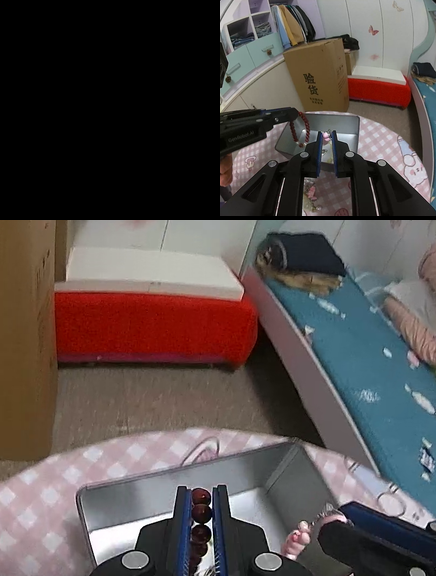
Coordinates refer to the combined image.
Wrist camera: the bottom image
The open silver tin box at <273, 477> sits 9.7in from the camera.
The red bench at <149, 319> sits 44.9in from the camera.
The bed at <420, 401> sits 39.2in from the camera.
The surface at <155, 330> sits 46.6in from the camera.
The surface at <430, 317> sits 47.2in from the camera.
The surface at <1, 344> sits 25.2in from the camera.
